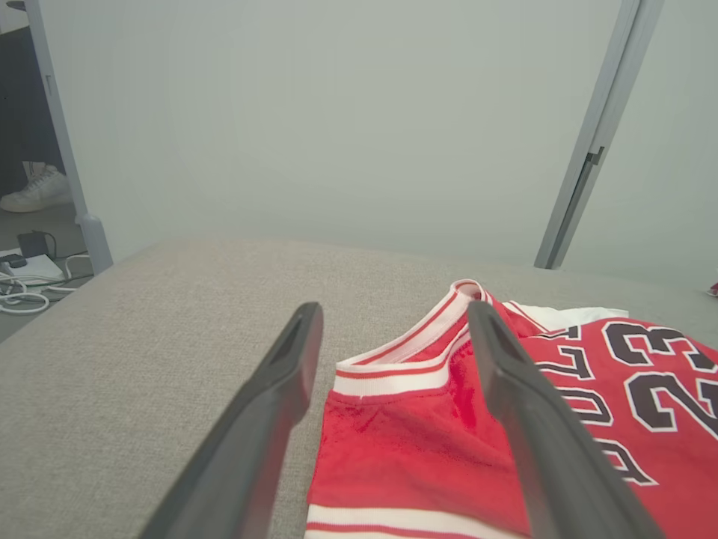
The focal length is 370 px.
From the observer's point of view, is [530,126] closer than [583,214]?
Yes

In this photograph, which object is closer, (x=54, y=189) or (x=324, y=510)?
(x=324, y=510)

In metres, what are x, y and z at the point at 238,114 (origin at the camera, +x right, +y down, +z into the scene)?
(-0.218, -0.281, 0.709)

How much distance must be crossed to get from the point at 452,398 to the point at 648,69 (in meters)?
0.727

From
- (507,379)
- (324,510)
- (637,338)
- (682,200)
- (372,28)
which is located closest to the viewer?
(507,379)

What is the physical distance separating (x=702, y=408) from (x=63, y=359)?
0.445m

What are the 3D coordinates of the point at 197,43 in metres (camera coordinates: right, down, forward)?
(-0.273, -0.383, 0.662)

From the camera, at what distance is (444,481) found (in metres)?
0.177

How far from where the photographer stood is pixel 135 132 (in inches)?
29.35

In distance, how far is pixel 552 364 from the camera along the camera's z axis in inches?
9.37

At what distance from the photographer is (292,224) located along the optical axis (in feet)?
2.619

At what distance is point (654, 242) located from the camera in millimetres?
728

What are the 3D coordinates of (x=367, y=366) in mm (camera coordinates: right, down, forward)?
(5, 59, 221)

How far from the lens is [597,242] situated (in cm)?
74.7

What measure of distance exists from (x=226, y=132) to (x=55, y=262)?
0.798 m

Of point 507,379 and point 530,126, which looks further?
point 530,126

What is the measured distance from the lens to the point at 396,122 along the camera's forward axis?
68.0cm

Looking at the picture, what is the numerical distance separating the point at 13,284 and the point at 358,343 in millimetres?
1138

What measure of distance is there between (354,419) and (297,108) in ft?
2.038

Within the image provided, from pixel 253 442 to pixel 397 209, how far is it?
71.2cm

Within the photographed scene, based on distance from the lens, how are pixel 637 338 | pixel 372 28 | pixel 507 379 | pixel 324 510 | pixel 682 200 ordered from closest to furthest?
1. pixel 507 379
2. pixel 324 510
3. pixel 637 338
4. pixel 372 28
5. pixel 682 200

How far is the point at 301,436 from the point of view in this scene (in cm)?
22.3

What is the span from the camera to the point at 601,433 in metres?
0.204
